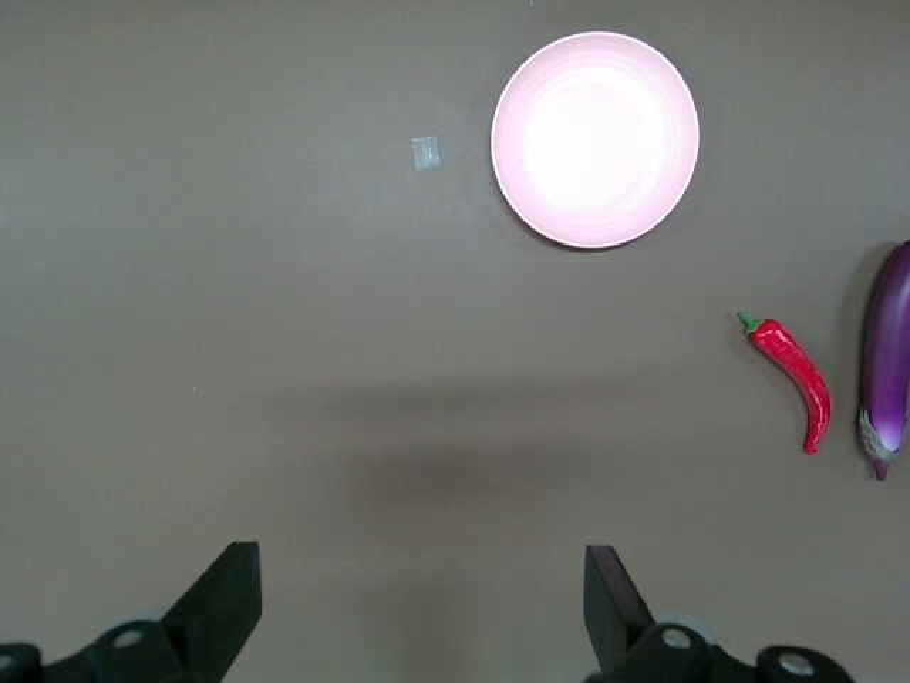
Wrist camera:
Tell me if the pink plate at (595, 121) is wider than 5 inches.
Yep.

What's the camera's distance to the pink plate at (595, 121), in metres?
0.535 metres.

